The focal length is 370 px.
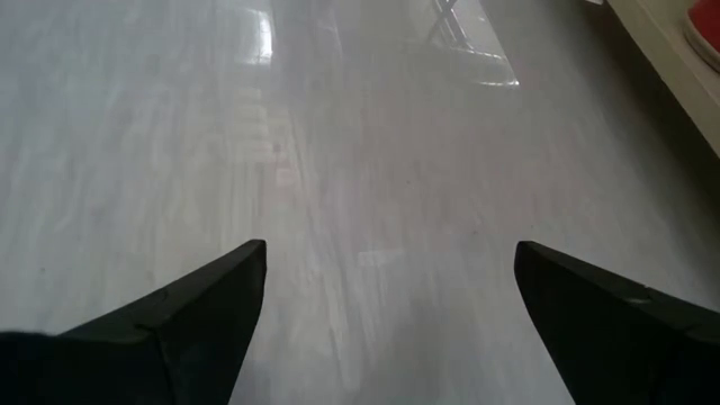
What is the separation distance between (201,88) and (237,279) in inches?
3.23

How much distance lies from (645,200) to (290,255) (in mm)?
199

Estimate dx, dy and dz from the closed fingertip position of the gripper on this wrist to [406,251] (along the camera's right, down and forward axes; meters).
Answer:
(0.006, -0.001, 0.023)

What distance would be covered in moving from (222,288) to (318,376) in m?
0.04

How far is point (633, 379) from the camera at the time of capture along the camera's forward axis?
0.07 meters

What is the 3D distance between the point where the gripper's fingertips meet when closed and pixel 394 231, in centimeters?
2.6

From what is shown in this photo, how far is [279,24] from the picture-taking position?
0.16 m

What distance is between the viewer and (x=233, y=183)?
0.396 feet

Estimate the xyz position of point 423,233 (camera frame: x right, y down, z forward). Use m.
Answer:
(0.024, 0.011, 0.138)

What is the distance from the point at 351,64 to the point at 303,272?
0.10 meters

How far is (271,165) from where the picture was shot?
12.9 cm

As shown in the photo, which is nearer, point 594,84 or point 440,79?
point 440,79

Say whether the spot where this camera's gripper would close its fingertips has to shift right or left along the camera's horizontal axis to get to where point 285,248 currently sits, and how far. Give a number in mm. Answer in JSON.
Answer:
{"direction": "left", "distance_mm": 34}

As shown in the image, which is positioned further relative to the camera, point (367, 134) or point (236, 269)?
point (367, 134)

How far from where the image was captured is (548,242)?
6.26 inches

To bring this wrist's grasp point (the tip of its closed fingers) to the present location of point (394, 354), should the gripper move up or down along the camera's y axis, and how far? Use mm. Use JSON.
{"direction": "down", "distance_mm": 29}

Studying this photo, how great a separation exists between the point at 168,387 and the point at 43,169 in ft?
0.27

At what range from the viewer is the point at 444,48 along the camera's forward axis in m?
0.20

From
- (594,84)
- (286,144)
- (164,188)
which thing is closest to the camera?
(164,188)

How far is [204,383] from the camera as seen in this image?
0.240ft

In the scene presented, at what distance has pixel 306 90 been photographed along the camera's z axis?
0.493 ft

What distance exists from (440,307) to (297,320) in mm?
50

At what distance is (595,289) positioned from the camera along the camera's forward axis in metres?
0.08

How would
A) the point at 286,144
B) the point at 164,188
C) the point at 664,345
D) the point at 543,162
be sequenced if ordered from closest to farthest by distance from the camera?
1. the point at 664,345
2. the point at 164,188
3. the point at 286,144
4. the point at 543,162

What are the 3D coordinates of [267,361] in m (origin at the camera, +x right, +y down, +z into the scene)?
(-0.026, 0.044, 0.100)

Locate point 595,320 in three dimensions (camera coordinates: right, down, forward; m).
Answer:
(0.050, 0.025, 0.077)
